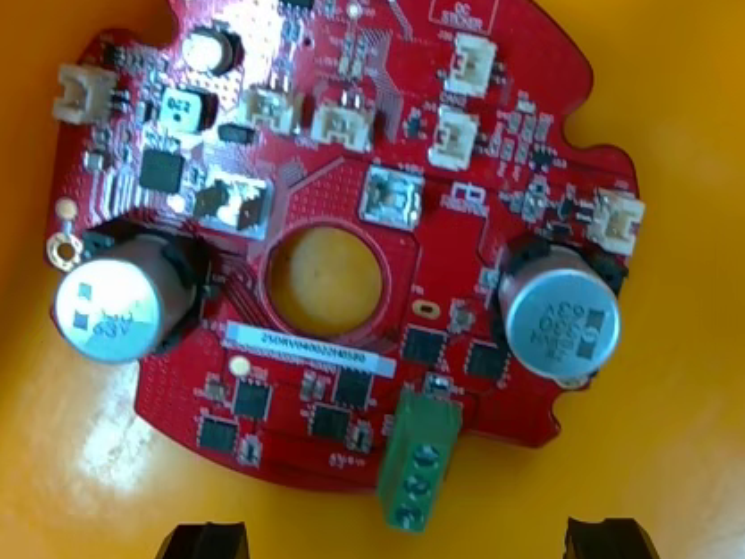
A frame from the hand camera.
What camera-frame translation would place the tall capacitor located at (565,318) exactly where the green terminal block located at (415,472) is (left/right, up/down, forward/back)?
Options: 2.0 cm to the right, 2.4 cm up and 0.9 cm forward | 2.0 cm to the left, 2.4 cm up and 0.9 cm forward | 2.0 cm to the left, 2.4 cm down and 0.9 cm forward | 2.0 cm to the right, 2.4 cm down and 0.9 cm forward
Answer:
2.0 cm to the left, 2.4 cm down and 0.9 cm forward
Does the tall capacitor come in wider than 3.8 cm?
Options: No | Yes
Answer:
No
